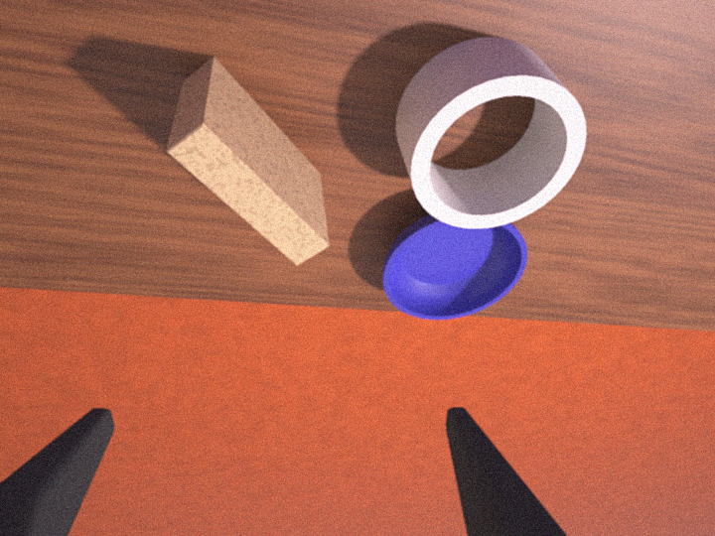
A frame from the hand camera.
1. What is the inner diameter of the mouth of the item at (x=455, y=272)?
9.5 centimetres
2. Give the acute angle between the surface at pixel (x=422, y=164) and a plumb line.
90°
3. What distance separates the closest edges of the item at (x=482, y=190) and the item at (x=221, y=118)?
5.3 centimetres
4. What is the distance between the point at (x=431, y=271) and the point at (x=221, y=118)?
20.9 centimetres
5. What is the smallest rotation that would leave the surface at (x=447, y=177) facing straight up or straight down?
90°
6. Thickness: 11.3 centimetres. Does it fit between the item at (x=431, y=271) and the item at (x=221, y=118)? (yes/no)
no
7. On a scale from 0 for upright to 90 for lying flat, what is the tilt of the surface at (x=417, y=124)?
0°
